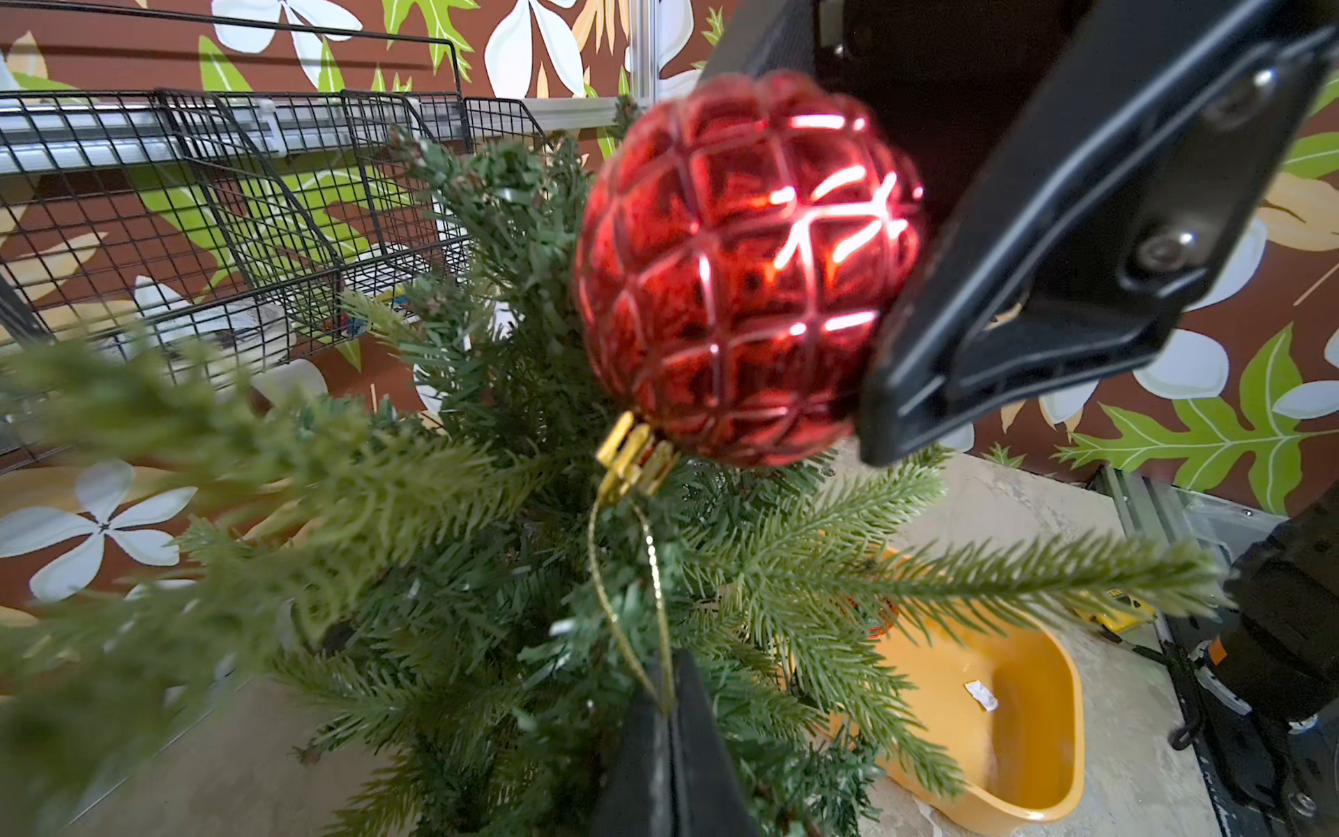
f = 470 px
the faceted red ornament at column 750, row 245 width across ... 4.1 cm
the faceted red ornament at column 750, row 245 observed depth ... 5.3 cm
